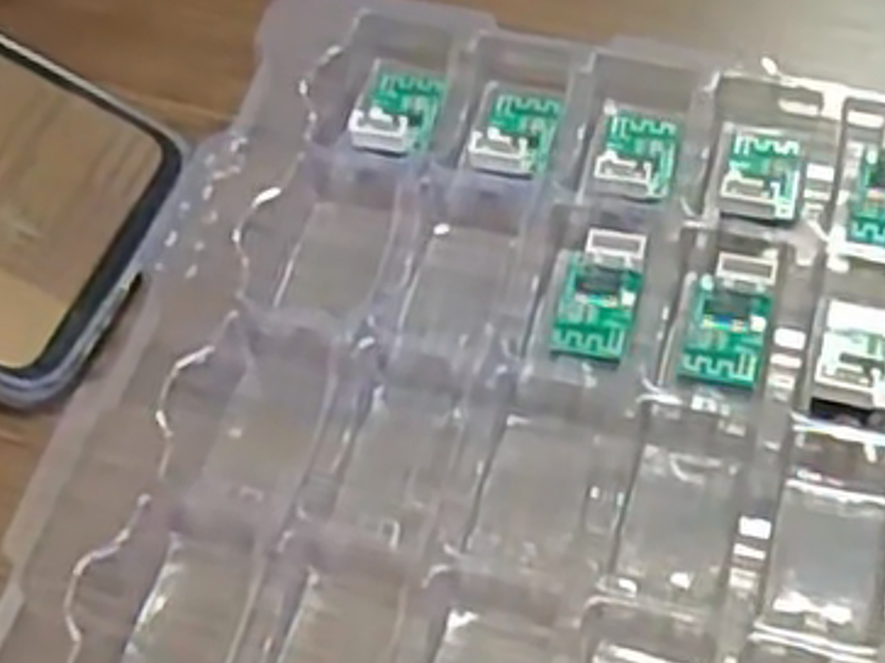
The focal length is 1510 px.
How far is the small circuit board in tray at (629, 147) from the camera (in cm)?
35.7
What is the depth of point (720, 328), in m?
0.327
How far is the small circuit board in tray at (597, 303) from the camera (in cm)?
33.3
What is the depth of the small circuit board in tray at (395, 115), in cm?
36.6
